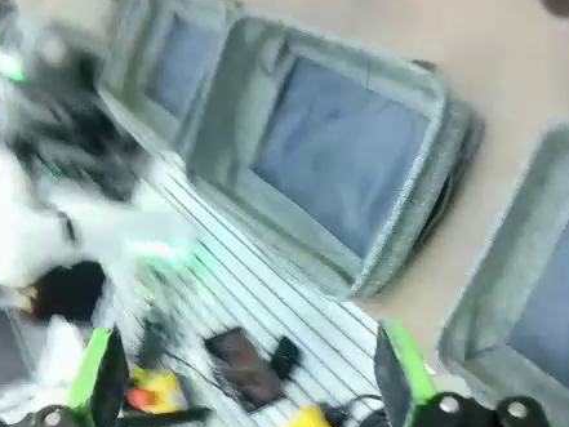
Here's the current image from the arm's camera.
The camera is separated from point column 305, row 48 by 21.6 in.
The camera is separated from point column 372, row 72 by 18.7 in.
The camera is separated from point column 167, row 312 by 35.5 in.
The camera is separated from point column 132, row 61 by 31.2 in.
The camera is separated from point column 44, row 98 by 77.5 in.
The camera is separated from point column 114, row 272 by 34.6 in.
